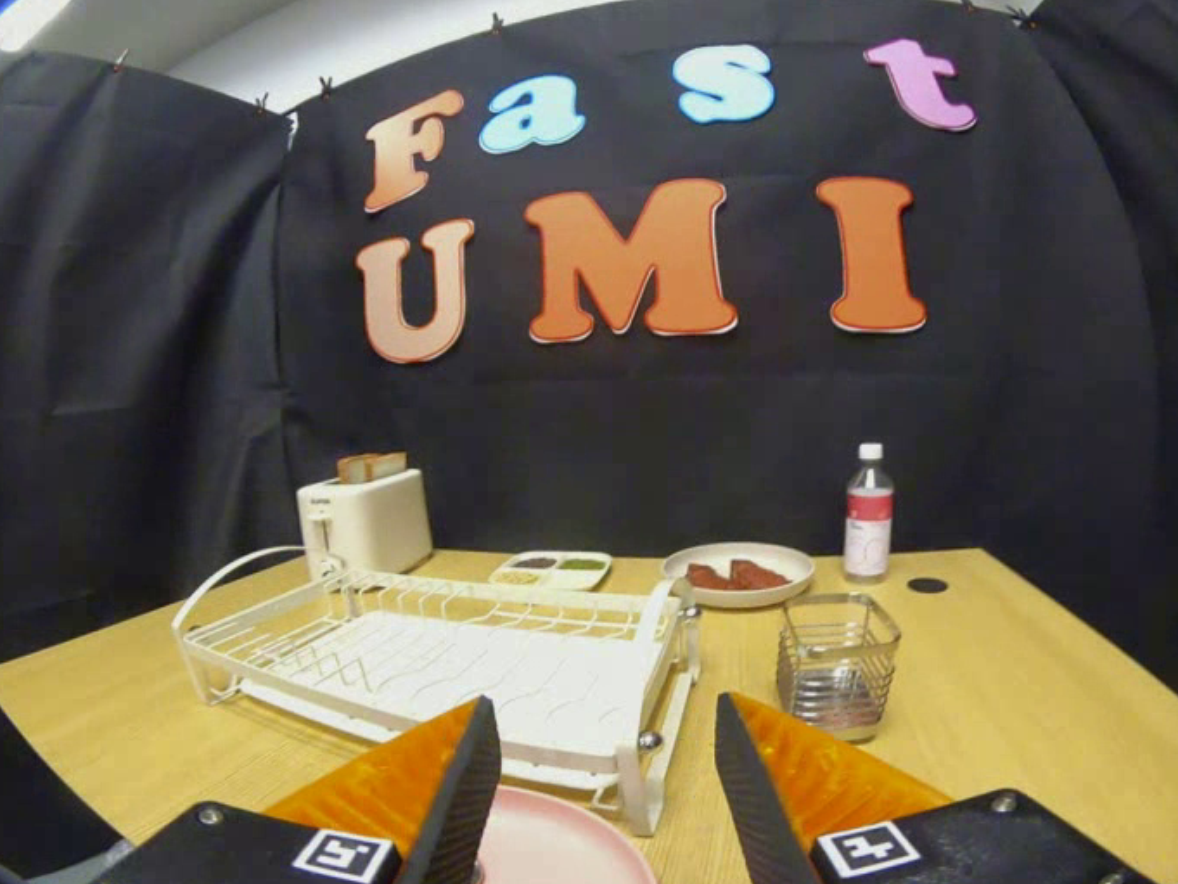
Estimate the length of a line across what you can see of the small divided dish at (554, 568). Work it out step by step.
True size: about 15.4 cm
Opposite edges: (496, 568), (608, 572)
Size in pixels = sqrt((608 - 496)^2 + (572 - 568)^2) = 112 px
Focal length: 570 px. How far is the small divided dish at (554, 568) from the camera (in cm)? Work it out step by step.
Depth = focal length * true size / size in pixels = 570 * 15.4 / 112 = 78.4 cm
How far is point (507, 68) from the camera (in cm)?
82.7
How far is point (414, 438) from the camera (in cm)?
100.5
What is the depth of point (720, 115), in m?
0.746
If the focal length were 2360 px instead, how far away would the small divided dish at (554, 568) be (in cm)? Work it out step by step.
Depth = focal length * true size / size in pixels = 2360 * 15.4 / 112 = 324.5 cm
